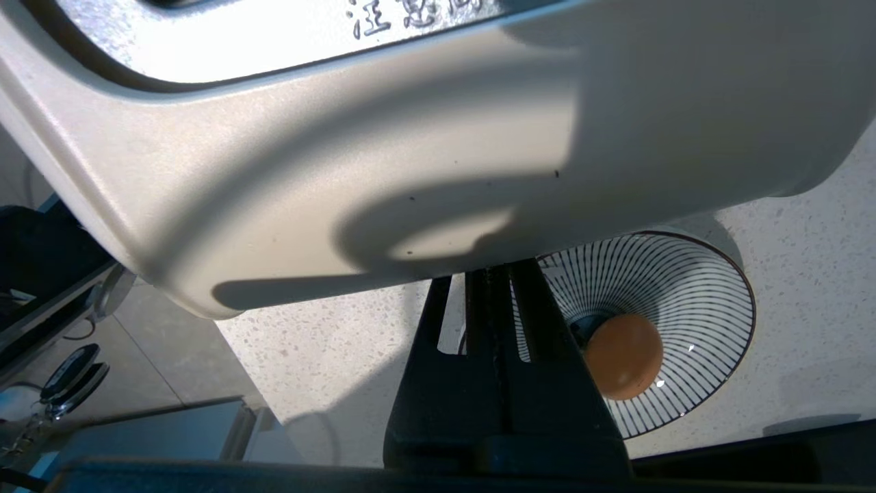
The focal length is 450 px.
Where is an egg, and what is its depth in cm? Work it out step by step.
Position in the image: (621, 351)
Opposite edges: (607, 320), (643, 391)
Size in pixels = √((643 − 607)² + (391 − 320)²) = 80 px
True size ≈ 4.5 cm
Depth = focal length × true size ÷ size in pixels = 450 × 4.5 ÷ 80 = 25.3 cm
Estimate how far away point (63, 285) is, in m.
0.574
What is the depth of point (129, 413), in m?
1.478
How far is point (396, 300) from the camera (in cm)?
28.0
